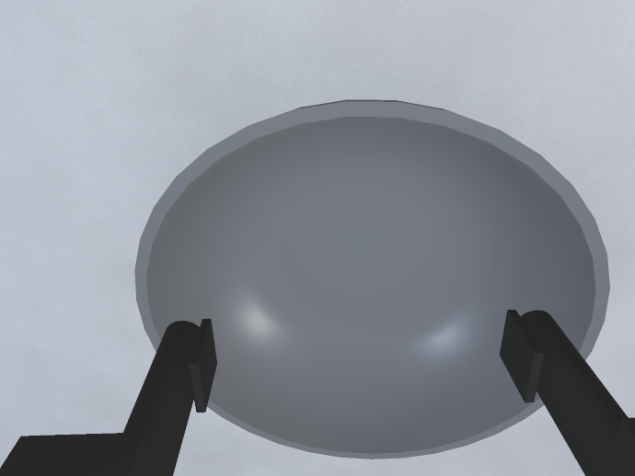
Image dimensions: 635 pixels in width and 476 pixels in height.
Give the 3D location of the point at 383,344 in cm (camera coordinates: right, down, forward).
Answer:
(2.2, 3.6, 16.7)

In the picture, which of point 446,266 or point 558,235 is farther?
point 446,266

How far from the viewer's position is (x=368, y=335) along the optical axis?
0.551ft

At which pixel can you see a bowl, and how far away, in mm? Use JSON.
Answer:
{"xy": [370, 274], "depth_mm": 154}

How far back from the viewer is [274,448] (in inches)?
8.53

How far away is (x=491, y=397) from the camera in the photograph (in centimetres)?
14.9

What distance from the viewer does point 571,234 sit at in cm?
11.4

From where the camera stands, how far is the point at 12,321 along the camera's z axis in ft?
0.605

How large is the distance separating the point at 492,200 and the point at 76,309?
0.145 meters

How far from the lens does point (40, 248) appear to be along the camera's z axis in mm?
164

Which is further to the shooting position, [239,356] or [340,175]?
[239,356]

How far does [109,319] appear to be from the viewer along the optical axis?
18.0cm

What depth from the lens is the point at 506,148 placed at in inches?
3.84

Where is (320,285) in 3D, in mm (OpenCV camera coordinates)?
(1, 15, 158)

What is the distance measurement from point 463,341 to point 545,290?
3.3 cm

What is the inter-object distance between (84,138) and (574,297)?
0.453 ft

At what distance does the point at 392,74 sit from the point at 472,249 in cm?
5.6
